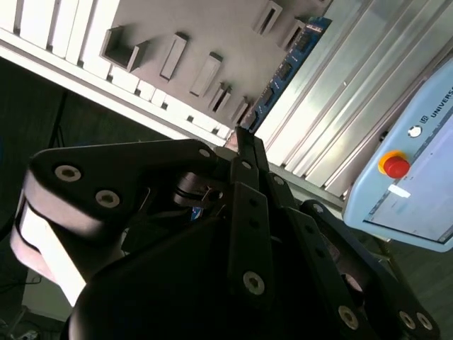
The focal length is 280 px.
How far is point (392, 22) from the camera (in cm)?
32.9
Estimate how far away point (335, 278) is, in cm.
8.0
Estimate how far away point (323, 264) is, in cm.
8.3
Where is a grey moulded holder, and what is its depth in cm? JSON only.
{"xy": [124, 57], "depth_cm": 33.9}
